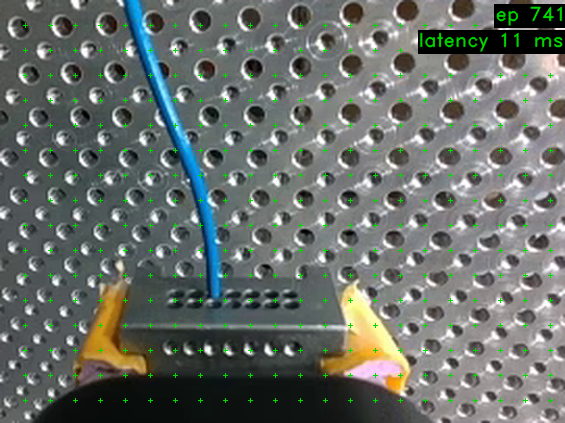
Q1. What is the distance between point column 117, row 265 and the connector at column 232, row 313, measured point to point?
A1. It's about 21.2 centimeters.

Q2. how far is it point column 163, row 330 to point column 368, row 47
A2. About 17.5 centimeters.

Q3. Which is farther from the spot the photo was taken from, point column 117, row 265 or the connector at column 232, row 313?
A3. Point column 117, row 265 is farther.

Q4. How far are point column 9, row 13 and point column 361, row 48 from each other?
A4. Somewhere around 14.8 centimeters.

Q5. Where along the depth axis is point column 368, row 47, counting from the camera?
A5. It's about 25.3 centimeters away.

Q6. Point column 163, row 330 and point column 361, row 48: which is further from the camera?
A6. Farther: point column 361, row 48

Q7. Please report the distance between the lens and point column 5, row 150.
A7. The camera is 29.0 centimeters from point column 5, row 150.

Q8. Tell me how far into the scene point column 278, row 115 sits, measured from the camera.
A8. Looks like 27.0 centimeters.

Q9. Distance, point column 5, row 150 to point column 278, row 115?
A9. Looks like 13.2 centimeters.

